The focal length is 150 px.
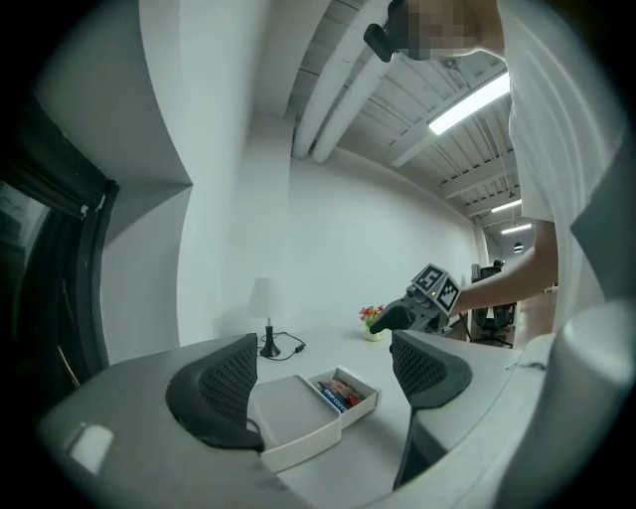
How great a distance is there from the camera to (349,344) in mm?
751

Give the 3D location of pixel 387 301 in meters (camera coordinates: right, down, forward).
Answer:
(0.707, 0.488, 1.488)

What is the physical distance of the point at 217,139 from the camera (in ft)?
1.31

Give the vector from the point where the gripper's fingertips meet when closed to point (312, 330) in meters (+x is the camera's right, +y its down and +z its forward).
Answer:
(-0.065, 0.467, 0.872)

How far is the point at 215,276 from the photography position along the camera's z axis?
63.6 cm

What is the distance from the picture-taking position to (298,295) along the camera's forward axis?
116.0 centimetres

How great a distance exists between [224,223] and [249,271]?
0.34 m

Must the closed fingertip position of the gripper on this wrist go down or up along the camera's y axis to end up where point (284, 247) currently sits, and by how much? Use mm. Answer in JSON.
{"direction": "up", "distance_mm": 115}

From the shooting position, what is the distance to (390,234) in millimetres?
1657

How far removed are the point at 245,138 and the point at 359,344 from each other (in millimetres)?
1641

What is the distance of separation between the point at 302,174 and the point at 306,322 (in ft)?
4.44

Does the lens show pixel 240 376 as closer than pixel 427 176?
Yes

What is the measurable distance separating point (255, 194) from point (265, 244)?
37.7 cm

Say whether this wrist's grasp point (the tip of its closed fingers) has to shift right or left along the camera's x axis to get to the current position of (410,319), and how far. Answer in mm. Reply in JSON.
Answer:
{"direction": "right", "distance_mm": 178}

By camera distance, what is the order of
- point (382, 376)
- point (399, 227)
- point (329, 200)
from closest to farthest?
1. point (382, 376)
2. point (329, 200)
3. point (399, 227)

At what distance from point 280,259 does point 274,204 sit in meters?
0.41

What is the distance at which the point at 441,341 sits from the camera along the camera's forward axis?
0.176 feet

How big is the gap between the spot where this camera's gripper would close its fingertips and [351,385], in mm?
425

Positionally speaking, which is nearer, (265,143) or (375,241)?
(265,143)

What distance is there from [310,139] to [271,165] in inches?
18.62

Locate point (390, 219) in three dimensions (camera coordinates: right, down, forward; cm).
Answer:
(84.0, -44.6, 169.8)

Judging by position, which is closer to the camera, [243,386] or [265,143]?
[243,386]

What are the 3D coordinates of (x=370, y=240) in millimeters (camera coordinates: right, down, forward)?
(518, -167, 1525)

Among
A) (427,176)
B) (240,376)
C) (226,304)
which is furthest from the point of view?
(427,176)

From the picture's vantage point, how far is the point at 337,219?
1.42 metres

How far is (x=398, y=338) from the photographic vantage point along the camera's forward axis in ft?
0.24

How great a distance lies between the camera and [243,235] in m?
0.92
